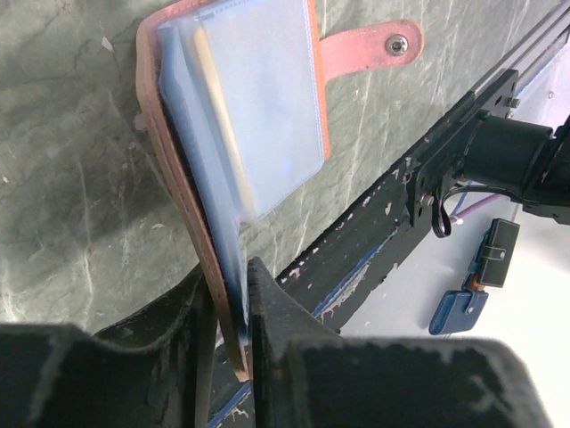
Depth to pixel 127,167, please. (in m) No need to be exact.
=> roughly 0.14 m
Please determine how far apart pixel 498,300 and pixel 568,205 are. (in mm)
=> roughly 621 mm
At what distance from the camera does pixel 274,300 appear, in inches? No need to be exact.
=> roughly 4 in
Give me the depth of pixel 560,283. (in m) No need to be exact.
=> roughly 0.88 m
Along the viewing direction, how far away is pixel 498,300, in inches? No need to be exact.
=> roughly 34 in
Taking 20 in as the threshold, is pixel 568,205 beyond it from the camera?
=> no
